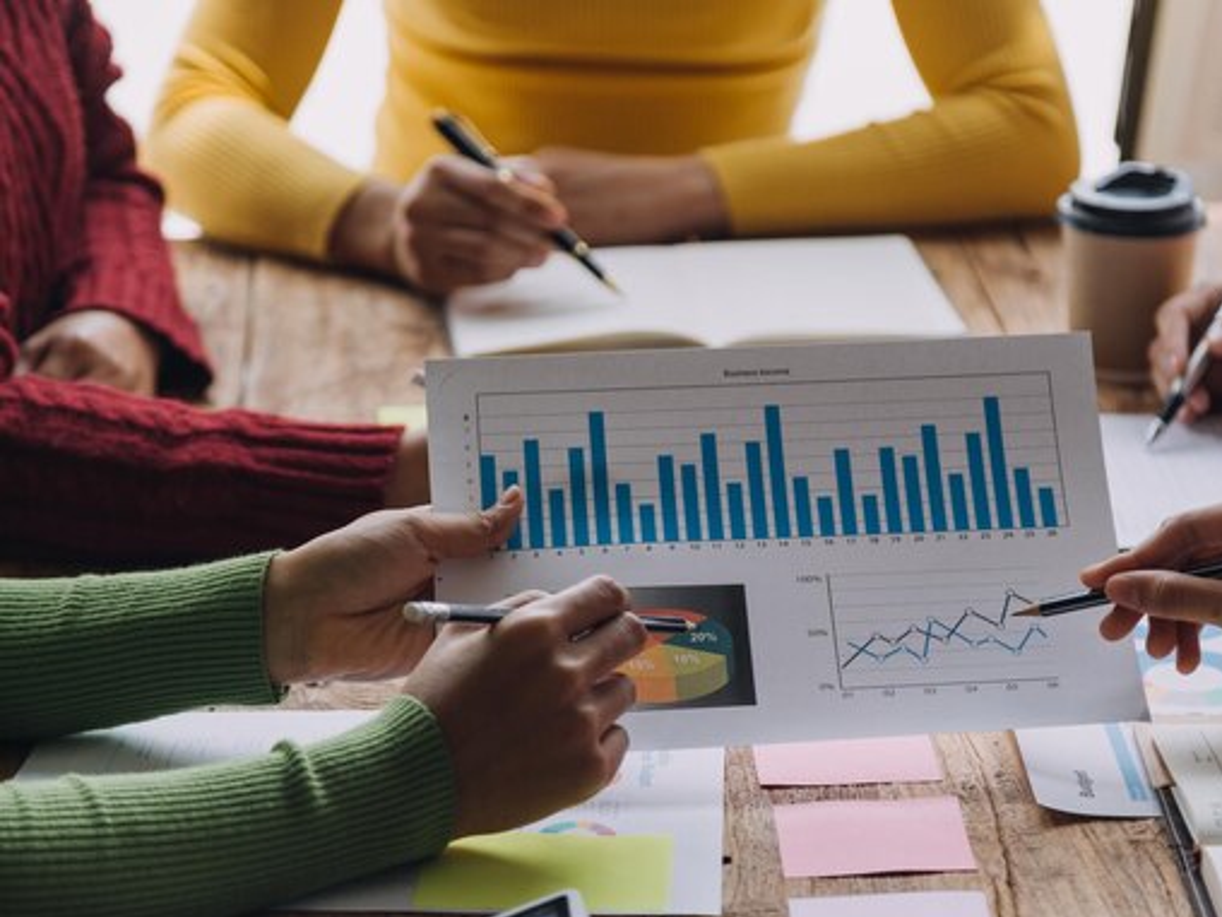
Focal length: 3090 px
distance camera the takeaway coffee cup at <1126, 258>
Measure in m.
1.70 m
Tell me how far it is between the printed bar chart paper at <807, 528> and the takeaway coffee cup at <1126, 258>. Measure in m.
0.43 m
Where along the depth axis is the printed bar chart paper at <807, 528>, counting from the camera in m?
1.34 m
